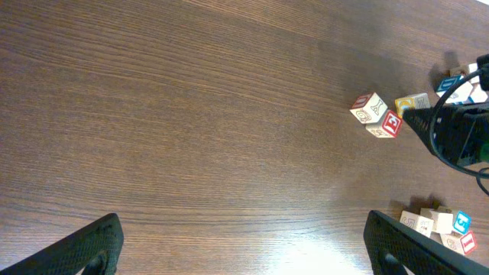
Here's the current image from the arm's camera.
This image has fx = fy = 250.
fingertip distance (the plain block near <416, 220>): 38.0cm
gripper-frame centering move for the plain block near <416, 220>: right: 25.5cm, down: 19.7cm
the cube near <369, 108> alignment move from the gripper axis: right: 17.0cm, down: 3.9cm
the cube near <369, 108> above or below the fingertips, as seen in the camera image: above
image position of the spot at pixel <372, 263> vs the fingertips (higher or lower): lower
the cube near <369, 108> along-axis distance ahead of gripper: 25.0cm
